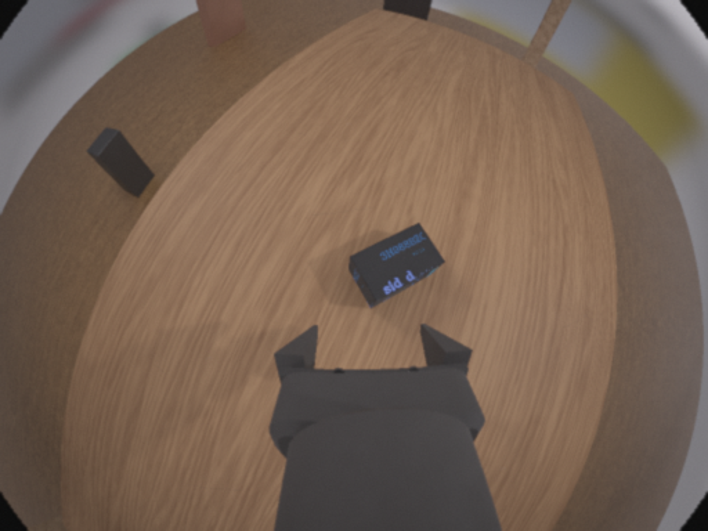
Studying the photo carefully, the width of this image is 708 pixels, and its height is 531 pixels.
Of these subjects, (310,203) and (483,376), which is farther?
(310,203)

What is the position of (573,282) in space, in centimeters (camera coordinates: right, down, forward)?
(31.1, 2.5, 27.9)

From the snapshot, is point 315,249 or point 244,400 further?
point 315,249

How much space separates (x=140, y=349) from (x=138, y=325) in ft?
0.091

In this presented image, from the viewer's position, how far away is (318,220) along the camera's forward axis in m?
0.282

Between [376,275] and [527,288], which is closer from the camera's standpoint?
[376,275]

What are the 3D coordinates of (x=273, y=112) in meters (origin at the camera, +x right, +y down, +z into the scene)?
(-0.124, -0.235, 0.341)

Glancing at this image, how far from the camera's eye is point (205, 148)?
313 millimetres

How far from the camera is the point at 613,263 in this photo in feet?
0.977

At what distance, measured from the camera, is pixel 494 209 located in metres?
0.305

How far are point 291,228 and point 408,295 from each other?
0.144 meters

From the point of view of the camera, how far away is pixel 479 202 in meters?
0.306

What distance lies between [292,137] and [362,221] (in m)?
0.164

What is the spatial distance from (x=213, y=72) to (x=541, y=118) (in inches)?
87.36

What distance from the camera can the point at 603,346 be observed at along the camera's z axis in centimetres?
24.9

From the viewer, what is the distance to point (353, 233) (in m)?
0.279

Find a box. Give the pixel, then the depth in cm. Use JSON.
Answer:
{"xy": [394, 264], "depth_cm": 22.9}

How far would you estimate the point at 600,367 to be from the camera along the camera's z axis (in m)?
0.239
